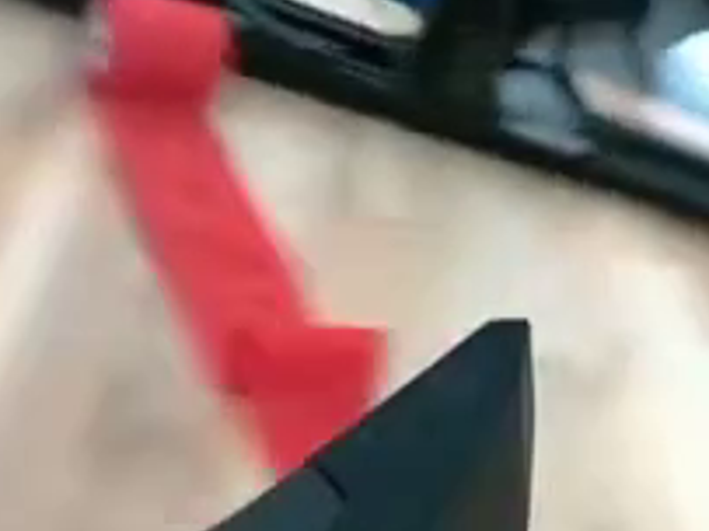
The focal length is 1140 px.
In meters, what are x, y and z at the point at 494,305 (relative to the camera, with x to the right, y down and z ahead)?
(0.061, 0.017, 0.484)

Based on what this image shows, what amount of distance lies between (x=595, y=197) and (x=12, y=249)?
310mm

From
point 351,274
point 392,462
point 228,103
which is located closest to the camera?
point 392,462

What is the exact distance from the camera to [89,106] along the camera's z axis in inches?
19.74

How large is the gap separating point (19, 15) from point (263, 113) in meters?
0.114

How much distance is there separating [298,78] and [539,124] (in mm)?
131

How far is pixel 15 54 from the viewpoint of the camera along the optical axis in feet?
1.693

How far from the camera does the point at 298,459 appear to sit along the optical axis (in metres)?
0.369

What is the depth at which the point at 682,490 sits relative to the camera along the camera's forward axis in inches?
16.64

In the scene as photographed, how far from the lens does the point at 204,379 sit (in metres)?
0.390

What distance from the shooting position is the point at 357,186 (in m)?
0.526

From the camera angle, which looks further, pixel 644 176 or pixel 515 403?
pixel 644 176

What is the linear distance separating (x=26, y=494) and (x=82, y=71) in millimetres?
243

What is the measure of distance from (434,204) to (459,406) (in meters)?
0.456

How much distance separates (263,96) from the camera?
1.856ft

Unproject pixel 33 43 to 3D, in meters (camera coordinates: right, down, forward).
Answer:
(-0.135, -0.098, 0.529)

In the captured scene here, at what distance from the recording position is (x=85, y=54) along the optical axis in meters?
0.535

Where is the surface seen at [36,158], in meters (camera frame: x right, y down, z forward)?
(-0.115, -0.041, 0.459)

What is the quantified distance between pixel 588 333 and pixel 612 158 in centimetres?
15.7

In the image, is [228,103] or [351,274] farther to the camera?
[228,103]

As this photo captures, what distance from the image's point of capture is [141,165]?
1.553 ft

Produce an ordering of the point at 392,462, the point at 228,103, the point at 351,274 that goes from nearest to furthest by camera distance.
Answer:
1. the point at 392,462
2. the point at 351,274
3. the point at 228,103

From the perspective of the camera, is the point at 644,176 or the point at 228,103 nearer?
the point at 228,103
